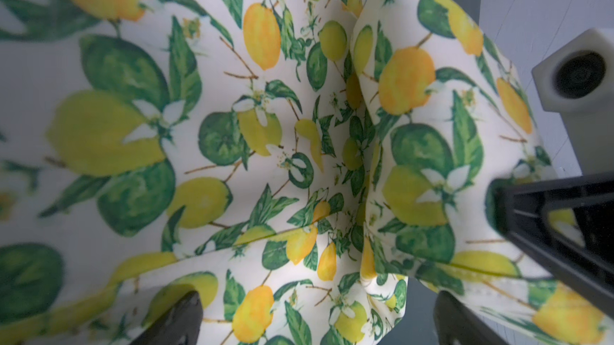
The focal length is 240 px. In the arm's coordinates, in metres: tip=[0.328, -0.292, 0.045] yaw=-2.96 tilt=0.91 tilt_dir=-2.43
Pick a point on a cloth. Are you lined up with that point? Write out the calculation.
Cloth: at (259, 138)
Spot straight below the gripper: (259, 279)
Gap right in the picture ≈ 0.001 m
Gap up in the picture ≈ 0.064 m
Picture right, in the arm's axes = (cos(yaw), sin(yaw)) = (cos(-2.96), sin(-2.96)) = (-0.984, -0.181)
Picture up, in the arm's axes = (-sin(yaw), cos(yaw)) = (0.181, -0.984)
Move = gap right × picture right + gap up × picture up = 0.001 × (-0.984, -0.181) + 0.064 × (0.181, -0.984) = (0.011, -0.063) m
New position = tip + move = (0.328, -0.292) + (0.011, -0.063) = (0.339, -0.355) m
Distance to move = √(0.011² + (-0.063)²) = 0.064 m
Lined up (within 0.02 m)? 0.064 ≥ 0.02, so no
